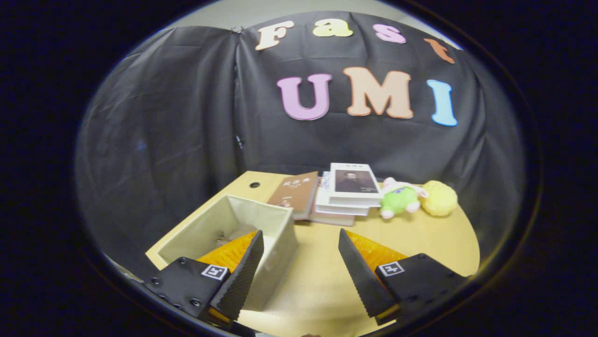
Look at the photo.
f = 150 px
Compared with the spot at pixel (380, 73), is the yellow table at (420, 234) closer to the camera? -> yep
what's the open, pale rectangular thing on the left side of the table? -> it's an empty-looking storage bin or box with no lid on it.
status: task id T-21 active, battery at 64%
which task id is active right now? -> the active task id is T-21.
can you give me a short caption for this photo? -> a two-fingered gripper reaches over a table with a bin, books and plush toys in front of a black curtain with colorful letters.
The green plush toy at (399, 199) is it farther from camera than the brown book at (295, 192)? -> nope
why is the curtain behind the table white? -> it isn't, the curtain is black
